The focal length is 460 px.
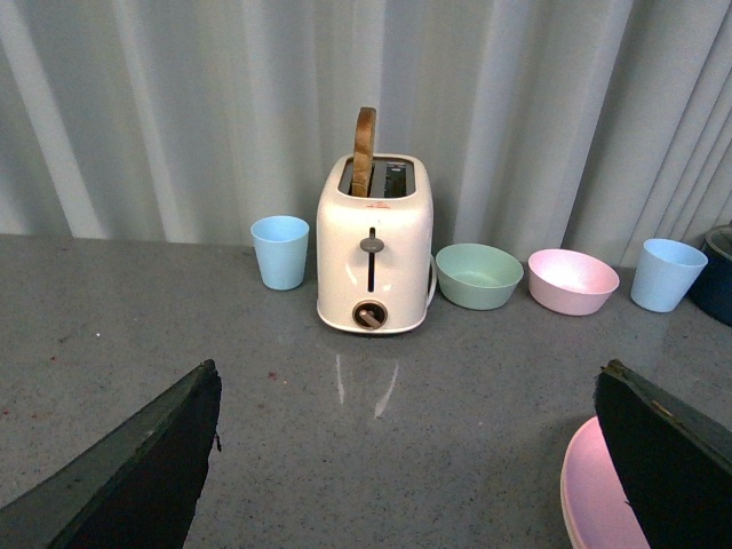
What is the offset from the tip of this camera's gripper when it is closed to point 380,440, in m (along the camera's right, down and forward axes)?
(0.005, 0.128, 0.327)

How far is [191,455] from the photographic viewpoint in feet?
0.279

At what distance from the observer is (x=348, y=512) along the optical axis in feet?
1.197

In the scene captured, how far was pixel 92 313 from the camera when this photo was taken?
0.579 m

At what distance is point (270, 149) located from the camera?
643mm

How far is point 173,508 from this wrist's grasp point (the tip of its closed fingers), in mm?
52

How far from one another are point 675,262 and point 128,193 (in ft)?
2.662

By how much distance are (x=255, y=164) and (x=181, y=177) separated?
0.403ft

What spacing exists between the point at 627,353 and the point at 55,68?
2.714 feet

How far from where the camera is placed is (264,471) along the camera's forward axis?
0.395 m

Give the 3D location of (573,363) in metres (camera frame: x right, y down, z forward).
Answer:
(0.244, 0.096, 0.534)

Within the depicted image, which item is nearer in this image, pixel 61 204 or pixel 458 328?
pixel 458 328

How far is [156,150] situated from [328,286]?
1.136 feet

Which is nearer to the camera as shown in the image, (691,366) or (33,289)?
(691,366)

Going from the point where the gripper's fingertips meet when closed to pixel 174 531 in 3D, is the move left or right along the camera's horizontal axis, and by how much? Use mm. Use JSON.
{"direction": "left", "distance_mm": 43}

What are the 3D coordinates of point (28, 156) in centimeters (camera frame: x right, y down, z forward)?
(-52.1, -19.4, 69.7)

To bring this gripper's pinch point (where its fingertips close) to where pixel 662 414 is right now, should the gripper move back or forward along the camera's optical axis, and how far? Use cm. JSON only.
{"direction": "back", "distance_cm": 2.1}

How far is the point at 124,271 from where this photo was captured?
2.194 ft

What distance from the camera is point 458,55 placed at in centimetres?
60.1

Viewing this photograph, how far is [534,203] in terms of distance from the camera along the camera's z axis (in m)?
0.683

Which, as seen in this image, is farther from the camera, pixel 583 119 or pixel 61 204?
pixel 61 204

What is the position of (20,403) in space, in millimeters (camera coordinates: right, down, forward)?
(-344, 121, 450)

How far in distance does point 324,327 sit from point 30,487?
1.055 ft

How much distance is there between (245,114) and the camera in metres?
0.626

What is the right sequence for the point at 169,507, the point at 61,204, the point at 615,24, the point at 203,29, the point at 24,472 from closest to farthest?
1. the point at 169,507
2. the point at 24,472
3. the point at 615,24
4. the point at 203,29
5. the point at 61,204

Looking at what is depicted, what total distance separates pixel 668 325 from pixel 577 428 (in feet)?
0.871

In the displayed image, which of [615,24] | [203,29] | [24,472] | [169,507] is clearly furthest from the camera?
[203,29]
